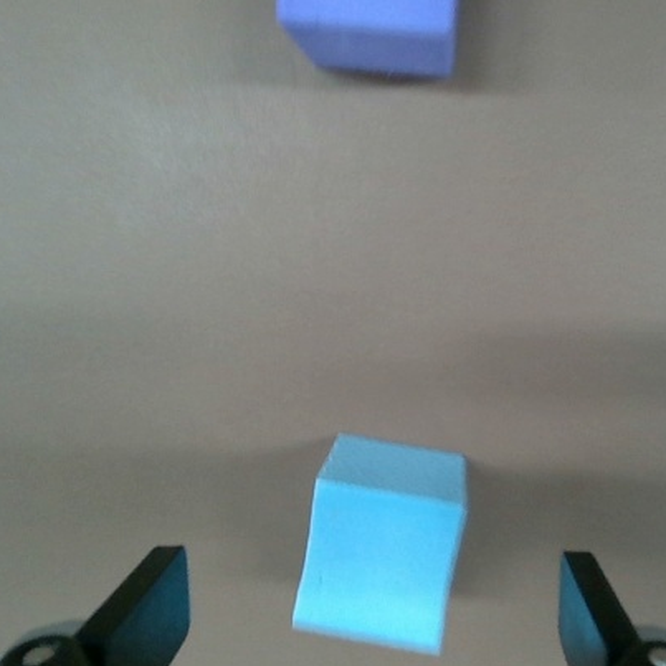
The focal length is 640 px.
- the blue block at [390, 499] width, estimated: 5.7 cm.
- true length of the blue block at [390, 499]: 8.3 cm.
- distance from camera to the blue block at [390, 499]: 24.5 cm.
